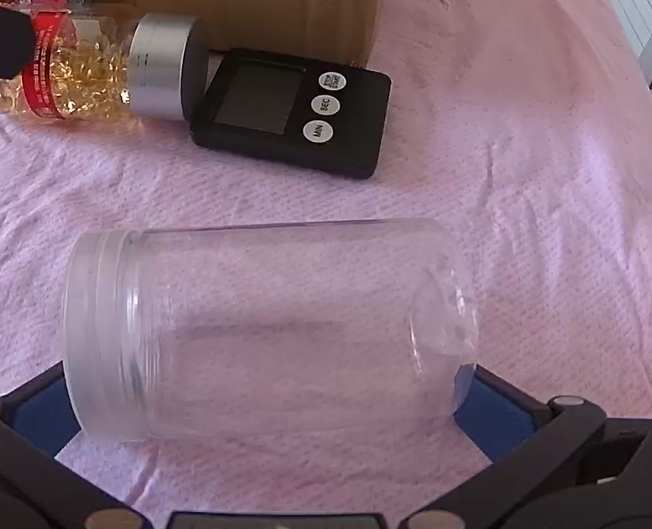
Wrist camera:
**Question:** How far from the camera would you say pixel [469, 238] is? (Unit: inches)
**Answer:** The depth is 7.2in.

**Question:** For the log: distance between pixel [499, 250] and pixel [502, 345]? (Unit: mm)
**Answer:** It comes to 35mm.

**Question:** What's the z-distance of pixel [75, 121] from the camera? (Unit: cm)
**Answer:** The depth is 19.3cm.

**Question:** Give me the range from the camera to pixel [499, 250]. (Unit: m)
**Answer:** The depth is 0.182m.

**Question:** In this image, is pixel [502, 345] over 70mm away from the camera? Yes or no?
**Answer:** yes

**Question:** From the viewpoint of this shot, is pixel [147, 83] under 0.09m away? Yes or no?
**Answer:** no

